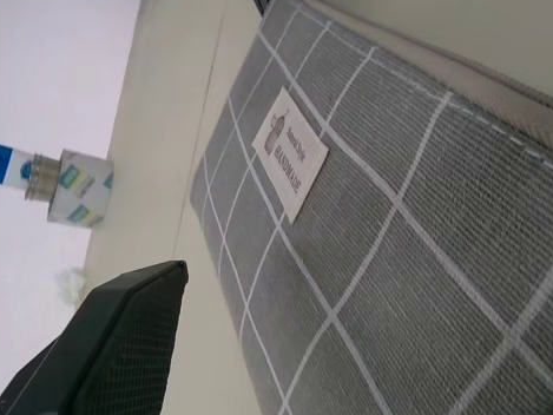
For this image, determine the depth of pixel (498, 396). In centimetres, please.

7 cm

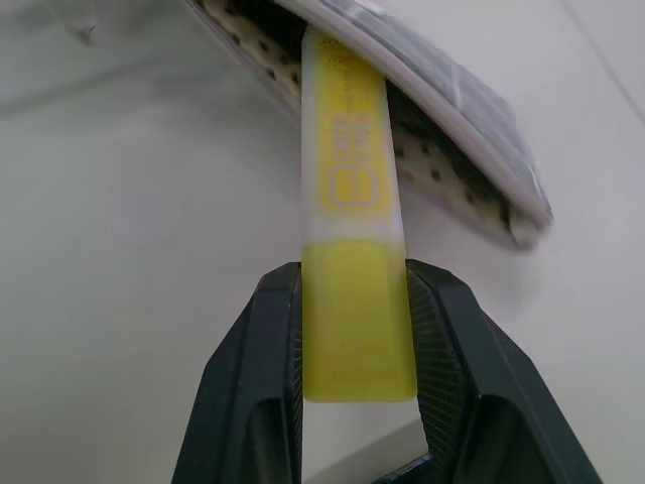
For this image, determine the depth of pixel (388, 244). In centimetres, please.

9 cm

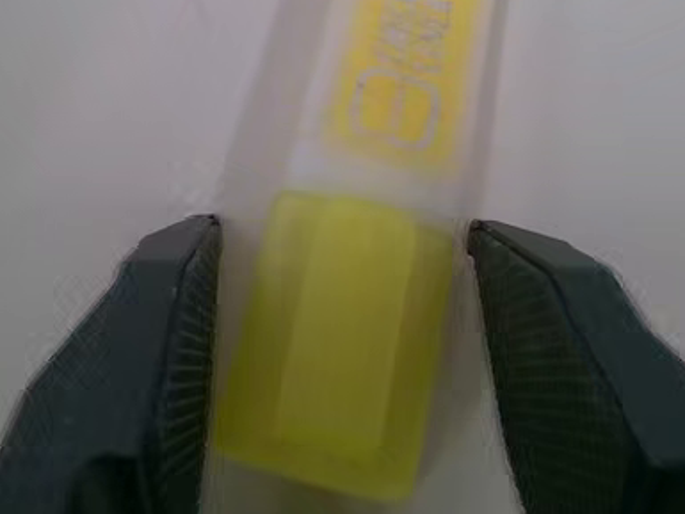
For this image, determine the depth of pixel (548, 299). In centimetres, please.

8 cm

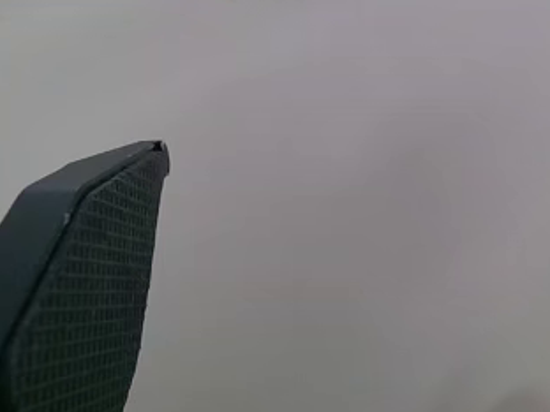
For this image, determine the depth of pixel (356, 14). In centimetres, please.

26 cm

